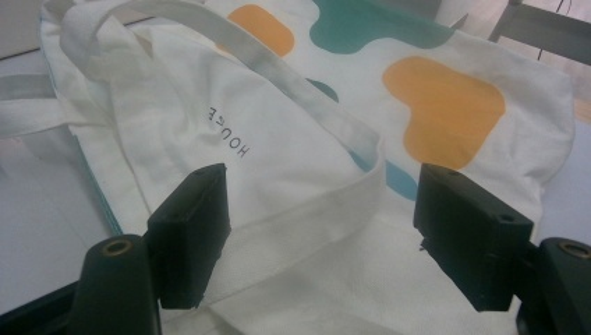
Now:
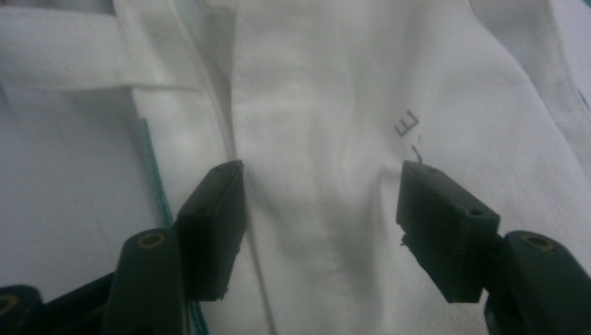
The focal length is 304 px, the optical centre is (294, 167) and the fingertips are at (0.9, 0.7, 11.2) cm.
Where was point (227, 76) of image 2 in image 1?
[112, 112]
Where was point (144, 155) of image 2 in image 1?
[85, 175]
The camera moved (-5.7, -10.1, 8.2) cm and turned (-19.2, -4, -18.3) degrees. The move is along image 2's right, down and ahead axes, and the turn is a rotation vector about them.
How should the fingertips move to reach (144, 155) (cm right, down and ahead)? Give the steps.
Same point in image 1: (85, 175)
Lens distortion: small
Without the rotation = (85, 175) rotated by (19.2, 4, 18.3) degrees = (123, 6)
Shift in y = 6 - 155 = -149 px
Pixels from centre = 6 - 167 = -161 px
Depth = (focal length · move down - pixels from centre · move ahead) / shift = (304 · (-10.1) - (-161) · 8.2) / (-149) = (-3070.4 - (-1320.2)) / (-149) = -1750.2 / (-149) = 11.7 cm
Right of the camera = (x - centre x) · depth / focal length = (144 - 294) · 11.7 / 304 = -5.8 cm
Down from the camera = (y - centre y) · depth / focal length = (155 - 167) · 11.7 / 304 = -0.5 cm
From the fingertips = (right, down, depth) - fingertips = (-5.8, -0.5, 11.7) - (0.9, 0.7, 11.2) = (-6.7, -1.2, 0.5) cm
Would closing now pinch that exact spot? no
